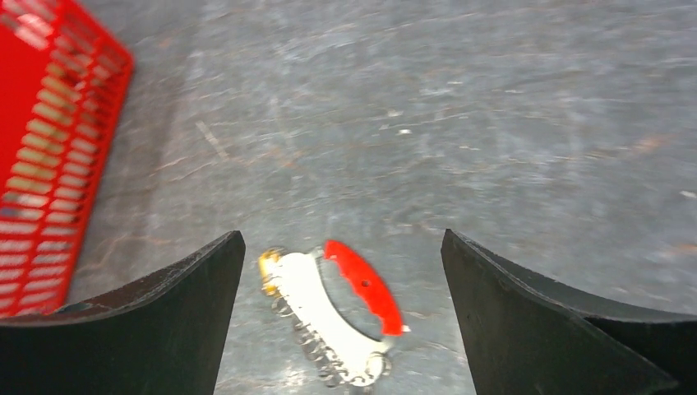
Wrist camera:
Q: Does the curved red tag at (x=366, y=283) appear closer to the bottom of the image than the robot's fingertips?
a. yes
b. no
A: a
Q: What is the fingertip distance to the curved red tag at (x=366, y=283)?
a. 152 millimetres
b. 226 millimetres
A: b
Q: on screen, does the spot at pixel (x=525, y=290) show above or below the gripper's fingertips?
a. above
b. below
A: b
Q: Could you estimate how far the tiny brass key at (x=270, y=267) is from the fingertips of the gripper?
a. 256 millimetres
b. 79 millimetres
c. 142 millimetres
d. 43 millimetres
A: a
